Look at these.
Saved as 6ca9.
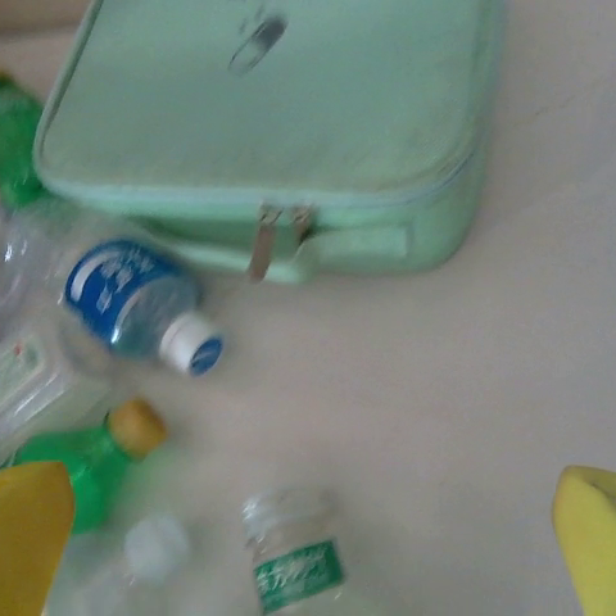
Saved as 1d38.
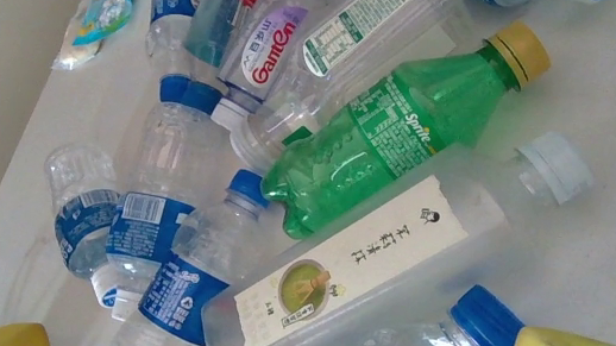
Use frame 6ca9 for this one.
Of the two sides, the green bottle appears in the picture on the left.
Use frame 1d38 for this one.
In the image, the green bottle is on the right.
